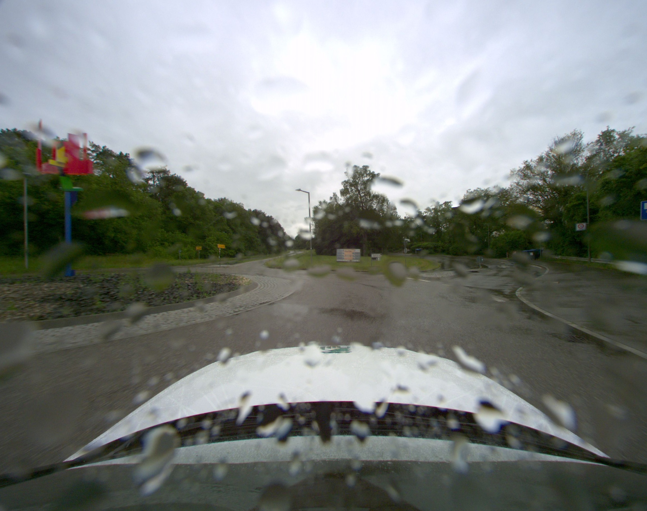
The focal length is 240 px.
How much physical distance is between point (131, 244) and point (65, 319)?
41.3m

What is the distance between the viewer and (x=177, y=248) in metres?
41.2

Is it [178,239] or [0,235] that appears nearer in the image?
[0,235]

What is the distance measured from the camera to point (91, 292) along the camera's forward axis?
292 inches

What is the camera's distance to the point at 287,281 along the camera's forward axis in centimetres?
1384

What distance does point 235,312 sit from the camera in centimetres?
635

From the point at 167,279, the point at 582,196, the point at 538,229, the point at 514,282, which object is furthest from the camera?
the point at 538,229

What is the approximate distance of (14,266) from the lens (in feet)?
68.2

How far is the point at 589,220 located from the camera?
931 inches

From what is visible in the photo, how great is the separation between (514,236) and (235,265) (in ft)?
146

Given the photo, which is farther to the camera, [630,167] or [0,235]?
[0,235]

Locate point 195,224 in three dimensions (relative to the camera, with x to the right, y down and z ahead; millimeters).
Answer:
(-27612, -6145, 50278)

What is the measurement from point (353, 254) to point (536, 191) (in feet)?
80.9

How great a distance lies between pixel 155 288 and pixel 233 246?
57414 millimetres

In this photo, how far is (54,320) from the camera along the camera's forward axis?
5.13 metres

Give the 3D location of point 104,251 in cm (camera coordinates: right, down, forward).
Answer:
(-3200, -43, 3472)

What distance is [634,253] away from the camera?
14.8 m

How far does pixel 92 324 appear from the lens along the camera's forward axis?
208 inches

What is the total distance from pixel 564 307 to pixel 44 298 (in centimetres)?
1425

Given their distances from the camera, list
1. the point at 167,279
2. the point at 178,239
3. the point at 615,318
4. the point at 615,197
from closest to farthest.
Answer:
the point at 615,318 < the point at 167,279 < the point at 615,197 < the point at 178,239

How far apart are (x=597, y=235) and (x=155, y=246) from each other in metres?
53.6

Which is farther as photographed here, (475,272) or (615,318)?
(475,272)

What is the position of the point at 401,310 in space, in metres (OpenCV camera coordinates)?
(2.05, 1.55, 6.74)
